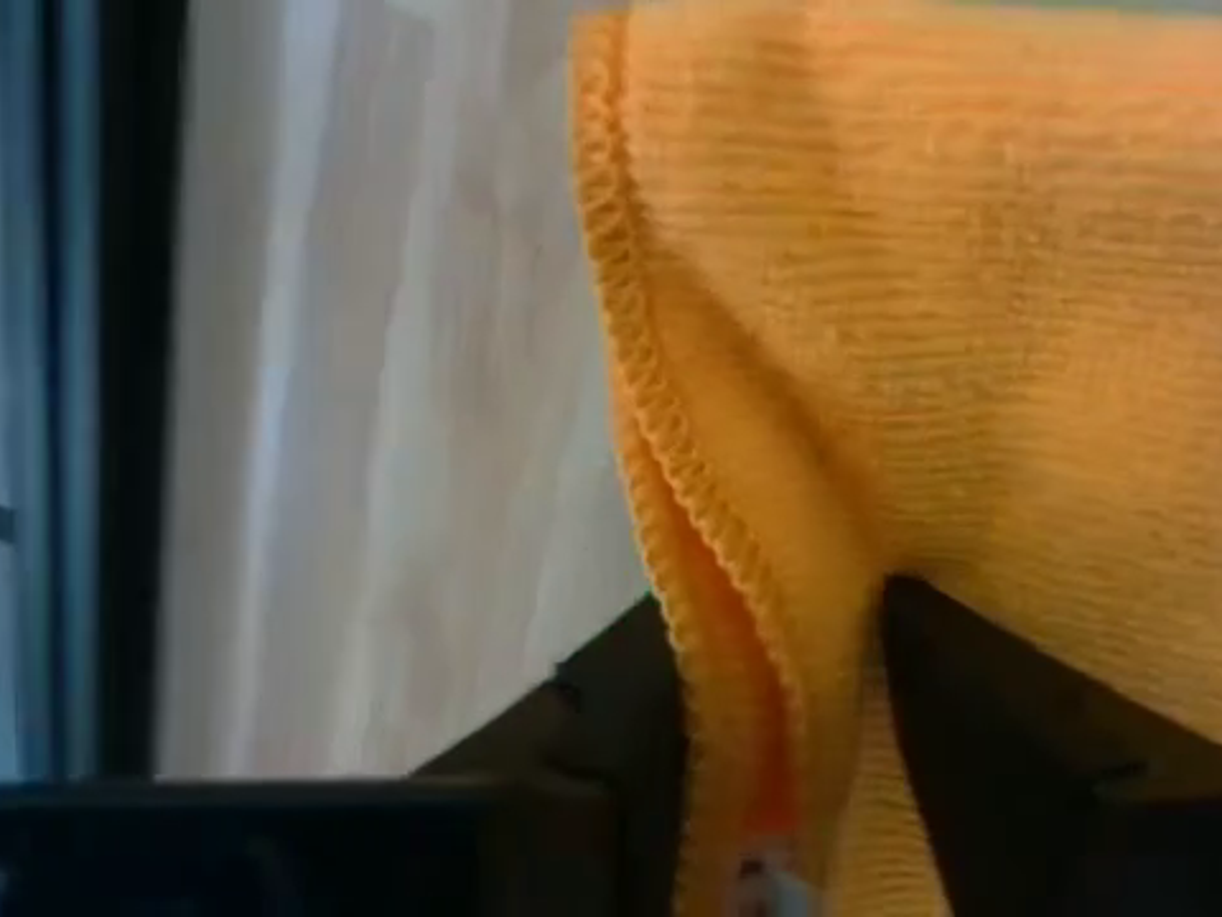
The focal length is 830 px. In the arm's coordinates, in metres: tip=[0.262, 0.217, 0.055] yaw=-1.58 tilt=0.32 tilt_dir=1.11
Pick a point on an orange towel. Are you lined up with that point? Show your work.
Orange towel: at (1062, 271)
Going straight down, the gripper lands at: (793, 609)
Offset right in the image ~ 0.031 m
Offset up in the image ~ 0.043 m
Image right, in the arm's axes = (cos(yaw), sin(yaw)) = (cos(-1.58), sin(-1.58)) = (-0.009, -1.000)
Image up, in the arm's axes = (-sin(yaw), cos(yaw)) = (1.000, -0.009)
Move = offset right * image right + offset up * image up = 0.031 * (-0.009, -1.000) + 0.043 * (1.000, -0.009) = (0.043, -0.031) m
Goal = tip + move = (0.262, 0.217) + (0.043, -0.031) = (0.305, 0.186) m
Distance to move = sqrt(0.043**2 + (-0.031)**2) = 0.053 m
Lined up (within 0.02 m)? 0.053 >= 0.02, so no
